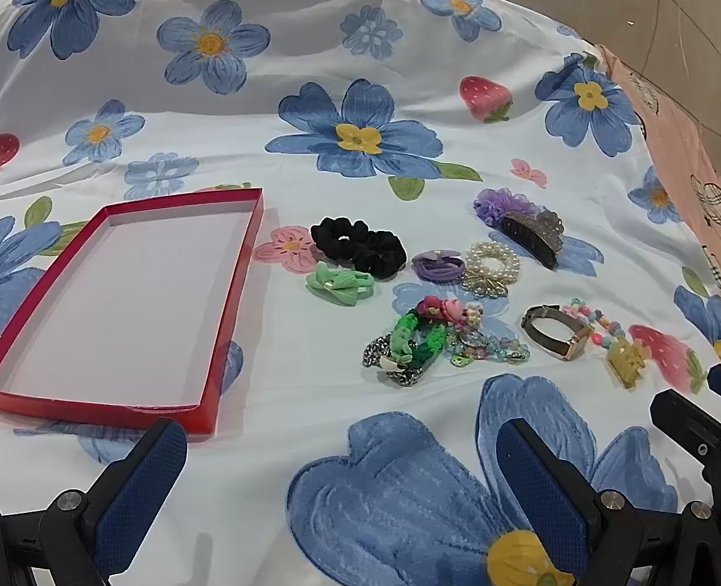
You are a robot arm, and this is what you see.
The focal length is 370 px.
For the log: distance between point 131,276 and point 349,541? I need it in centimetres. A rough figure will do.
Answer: About 30 centimetres.
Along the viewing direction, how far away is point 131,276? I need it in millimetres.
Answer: About 305 millimetres.
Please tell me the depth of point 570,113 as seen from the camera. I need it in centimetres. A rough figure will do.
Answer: About 61 centimetres.
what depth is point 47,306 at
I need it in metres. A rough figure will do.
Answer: About 0.26 metres.
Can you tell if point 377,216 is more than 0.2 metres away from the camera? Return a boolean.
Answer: True
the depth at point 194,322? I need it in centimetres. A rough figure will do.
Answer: About 27 centimetres.
